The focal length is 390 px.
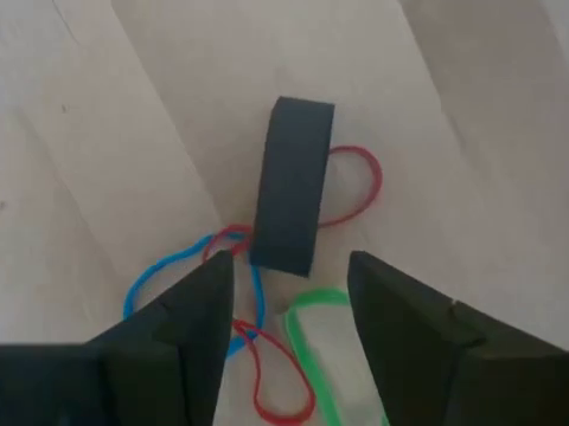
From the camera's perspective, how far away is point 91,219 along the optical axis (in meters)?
0.14

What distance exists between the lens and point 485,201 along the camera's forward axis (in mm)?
156

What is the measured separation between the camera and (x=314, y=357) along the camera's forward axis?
15.6 cm

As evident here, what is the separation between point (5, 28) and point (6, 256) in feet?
0.27

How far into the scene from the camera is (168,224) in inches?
5.61

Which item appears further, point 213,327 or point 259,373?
point 259,373

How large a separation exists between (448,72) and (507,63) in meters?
0.02

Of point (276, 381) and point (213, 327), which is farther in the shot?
point (276, 381)

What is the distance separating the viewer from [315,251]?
0.494ft

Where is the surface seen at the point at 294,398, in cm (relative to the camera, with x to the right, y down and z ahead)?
(0.4, 7.5, 15.7)

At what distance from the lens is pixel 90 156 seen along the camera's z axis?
0.14 metres

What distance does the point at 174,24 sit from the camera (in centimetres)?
13.4

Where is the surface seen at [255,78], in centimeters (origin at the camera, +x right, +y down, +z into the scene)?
(-1.1, -4.9, 14.0)

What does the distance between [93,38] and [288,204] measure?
0.09m

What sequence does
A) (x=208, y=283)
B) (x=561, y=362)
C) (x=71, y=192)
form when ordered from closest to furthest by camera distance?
(x=561, y=362), (x=208, y=283), (x=71, y=192)

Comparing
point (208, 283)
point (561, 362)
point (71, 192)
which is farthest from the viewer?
point (71, 192)

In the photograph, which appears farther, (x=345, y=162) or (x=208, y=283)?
(x=345, y=162)

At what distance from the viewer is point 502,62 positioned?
0.493ft

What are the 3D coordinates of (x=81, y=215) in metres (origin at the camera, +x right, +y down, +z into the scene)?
(-0.076, 0.001, 0.138)

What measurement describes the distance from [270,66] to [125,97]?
5.4cm

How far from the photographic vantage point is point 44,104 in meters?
0.13

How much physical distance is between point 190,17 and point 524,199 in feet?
0.47

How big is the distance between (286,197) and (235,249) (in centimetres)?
3.4
